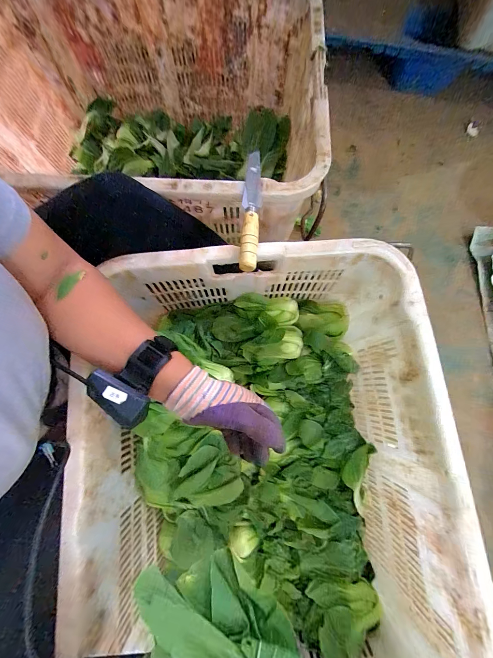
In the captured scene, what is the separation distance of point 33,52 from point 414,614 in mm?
1269

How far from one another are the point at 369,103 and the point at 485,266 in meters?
0.60

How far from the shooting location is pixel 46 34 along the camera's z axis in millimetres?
577

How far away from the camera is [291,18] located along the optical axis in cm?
52.2

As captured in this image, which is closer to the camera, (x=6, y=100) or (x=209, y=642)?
(x=209, y=642)

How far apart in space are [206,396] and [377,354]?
1.064 feet

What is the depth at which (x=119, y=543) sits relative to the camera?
0.40m

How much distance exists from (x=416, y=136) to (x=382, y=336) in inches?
31.56

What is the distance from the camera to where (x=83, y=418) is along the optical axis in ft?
1.12

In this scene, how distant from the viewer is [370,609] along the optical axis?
479mm

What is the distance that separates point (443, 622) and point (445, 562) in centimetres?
8.9

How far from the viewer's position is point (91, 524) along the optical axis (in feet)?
1.11

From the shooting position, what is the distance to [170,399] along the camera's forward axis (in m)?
0.30

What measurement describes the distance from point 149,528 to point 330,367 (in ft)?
1.47

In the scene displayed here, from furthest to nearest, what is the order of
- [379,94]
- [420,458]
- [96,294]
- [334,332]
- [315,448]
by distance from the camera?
[379,94]
[334,332]
[315,448]
[420,458]
[96,294]

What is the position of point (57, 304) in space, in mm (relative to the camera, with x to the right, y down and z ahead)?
(-203, -27, 293)

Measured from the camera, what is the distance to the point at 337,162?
0.86m

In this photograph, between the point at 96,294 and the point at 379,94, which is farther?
the point at 379,94

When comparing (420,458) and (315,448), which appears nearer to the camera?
(420,458)

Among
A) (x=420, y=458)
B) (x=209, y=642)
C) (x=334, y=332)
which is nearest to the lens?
(x=209, y=642)

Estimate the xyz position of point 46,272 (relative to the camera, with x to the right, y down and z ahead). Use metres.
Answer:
(-0.207, -0.059, 0.282)

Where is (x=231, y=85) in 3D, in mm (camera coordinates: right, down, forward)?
(-37, -609, 683)

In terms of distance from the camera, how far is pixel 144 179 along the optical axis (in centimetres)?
40.2
